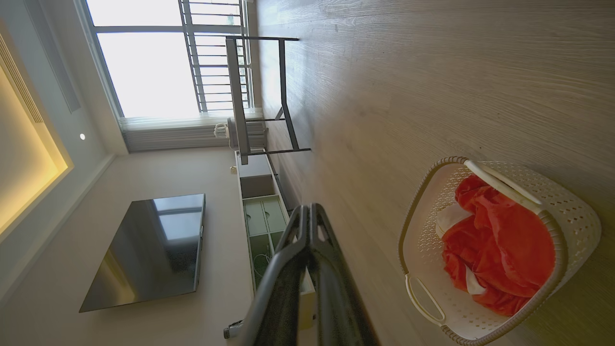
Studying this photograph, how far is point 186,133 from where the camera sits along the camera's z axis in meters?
3.466

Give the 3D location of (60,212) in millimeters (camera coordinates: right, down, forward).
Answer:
(-2424, 392, 2240)

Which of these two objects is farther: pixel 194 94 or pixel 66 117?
pixel 194 94

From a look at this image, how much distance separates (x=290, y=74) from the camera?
1.871 m

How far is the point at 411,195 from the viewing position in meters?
0.697

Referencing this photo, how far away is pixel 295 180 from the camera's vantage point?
2112 mm

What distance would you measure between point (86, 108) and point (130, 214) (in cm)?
173.6

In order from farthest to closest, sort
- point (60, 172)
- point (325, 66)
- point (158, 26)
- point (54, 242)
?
1. point (158, 26)
2. point (60, 172)
3. point (54, 242)
4. point (325, 66)

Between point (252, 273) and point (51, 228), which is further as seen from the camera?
point (51, 228)

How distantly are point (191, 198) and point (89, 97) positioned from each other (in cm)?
192.1

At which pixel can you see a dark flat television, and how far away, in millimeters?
(149, 250), 1847 millimeters

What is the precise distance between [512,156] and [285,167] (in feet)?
7.062

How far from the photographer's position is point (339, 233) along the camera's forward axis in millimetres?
1267

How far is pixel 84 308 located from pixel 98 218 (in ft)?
3.642

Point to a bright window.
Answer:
(144, 57)

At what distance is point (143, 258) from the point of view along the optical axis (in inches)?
70.11

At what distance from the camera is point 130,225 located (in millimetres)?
2065

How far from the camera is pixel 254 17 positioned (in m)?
3.088

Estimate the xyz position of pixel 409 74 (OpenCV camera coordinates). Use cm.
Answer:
(28.3, -27.1, 65.2)
